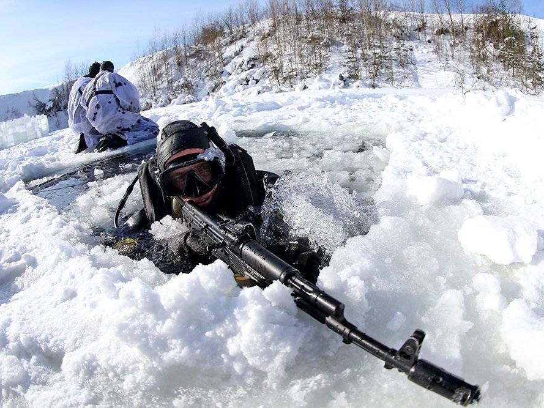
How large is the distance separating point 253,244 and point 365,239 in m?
0.82

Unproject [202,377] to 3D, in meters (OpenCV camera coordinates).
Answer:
(-0.30, 0.74, 1.75)

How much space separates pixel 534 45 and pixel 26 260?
22.5 m

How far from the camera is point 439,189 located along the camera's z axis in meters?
3.11

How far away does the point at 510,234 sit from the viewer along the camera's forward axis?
7.48 feet

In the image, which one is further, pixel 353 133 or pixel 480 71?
pixel 480 71

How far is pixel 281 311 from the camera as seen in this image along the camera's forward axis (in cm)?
180

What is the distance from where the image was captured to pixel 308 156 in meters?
5.57

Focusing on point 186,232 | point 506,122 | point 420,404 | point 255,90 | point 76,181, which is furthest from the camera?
point 255,90

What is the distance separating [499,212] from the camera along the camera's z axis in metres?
3.03

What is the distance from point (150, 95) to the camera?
29.3 m

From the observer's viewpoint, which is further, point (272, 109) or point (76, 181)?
point (272, 109)

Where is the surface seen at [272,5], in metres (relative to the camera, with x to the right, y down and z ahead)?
(-0.01, -13.60, 28.35)

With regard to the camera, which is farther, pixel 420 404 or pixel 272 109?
pixel 272 109

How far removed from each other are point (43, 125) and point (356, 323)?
43.6 feet

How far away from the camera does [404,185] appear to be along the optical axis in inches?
135

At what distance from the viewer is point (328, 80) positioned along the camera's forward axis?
1961 cm

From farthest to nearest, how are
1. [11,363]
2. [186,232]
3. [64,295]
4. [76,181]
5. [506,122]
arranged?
[76,181], [506,122], [186,232], [64,295], [11,363]

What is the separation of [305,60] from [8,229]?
22487mm

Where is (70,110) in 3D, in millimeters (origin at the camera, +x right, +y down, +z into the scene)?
(-3774, -1750, 7642)

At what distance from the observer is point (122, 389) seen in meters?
1.76

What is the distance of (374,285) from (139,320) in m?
1.17

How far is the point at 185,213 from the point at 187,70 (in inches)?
1162
